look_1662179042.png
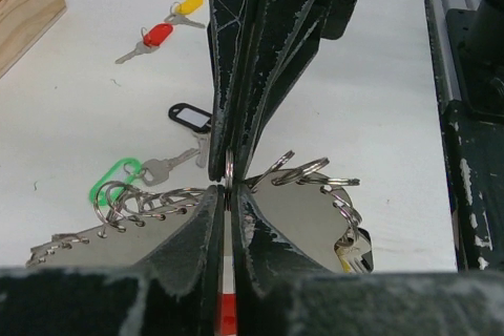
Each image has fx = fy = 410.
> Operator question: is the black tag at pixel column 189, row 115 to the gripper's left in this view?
yes
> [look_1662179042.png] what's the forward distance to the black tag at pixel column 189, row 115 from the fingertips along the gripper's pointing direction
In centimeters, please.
16.9
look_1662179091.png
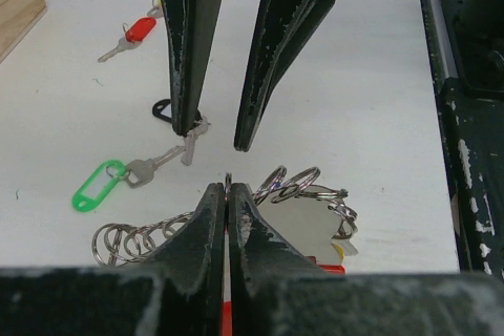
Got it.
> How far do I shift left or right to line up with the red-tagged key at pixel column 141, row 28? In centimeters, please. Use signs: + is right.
-9.7
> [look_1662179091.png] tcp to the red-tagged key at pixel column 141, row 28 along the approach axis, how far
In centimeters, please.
30.0
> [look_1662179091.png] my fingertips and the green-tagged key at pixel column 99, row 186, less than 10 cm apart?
no
